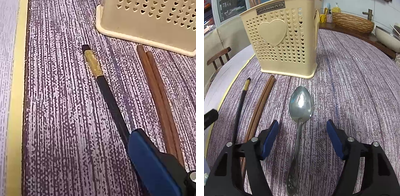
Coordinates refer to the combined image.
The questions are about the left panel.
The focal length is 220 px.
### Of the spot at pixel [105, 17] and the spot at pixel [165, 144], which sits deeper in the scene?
The spot at pixel [105, 17].

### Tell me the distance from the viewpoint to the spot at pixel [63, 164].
142 millimetres.

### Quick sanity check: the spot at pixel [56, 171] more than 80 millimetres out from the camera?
Yes.

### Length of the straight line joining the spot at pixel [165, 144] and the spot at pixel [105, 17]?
138 millimetres.

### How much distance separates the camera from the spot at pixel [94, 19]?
247 millimetres.

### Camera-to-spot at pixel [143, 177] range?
104 millimetres.

